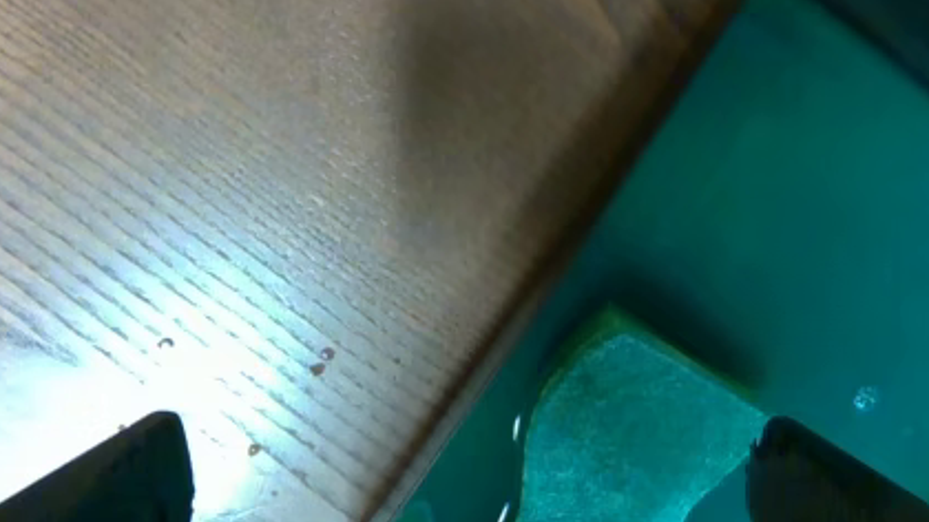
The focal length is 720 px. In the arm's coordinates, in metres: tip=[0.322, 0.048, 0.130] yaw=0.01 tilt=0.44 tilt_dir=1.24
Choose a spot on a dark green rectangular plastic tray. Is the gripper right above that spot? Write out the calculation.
Dark green rectangular plastic tray: at (881, 235)
Going straight down, the gripper lands at: (402, 283)
Offset right in the image ≈ 0.167 m
Offset up in the image ≈ 0.015 m
Image right, in the arm's axes = (cos(yaw), sin(yaw)) = (cos(0.01), sin(0.01)) = (1.000, 0.010)
Image up, in the arm's axes = (-sin(yaw), cos(yaw)) = (-0.010, 1.000)
Move = offset right * image right + offset up * image up = 0.167 * (1.000, 0.010) + 0.015 * (-0.010, 1.000) = (0.167, 0.017) m
Goal = tip + move = (0.322, 0.048) + (0.167, 0.017) = (0.489, 0.065) m
Length of the move = sqrt(0.167^2 + 0.017^2) = 0.168 m
Lined up (within 0.02 m)? 0.168 >= 0.02, so no
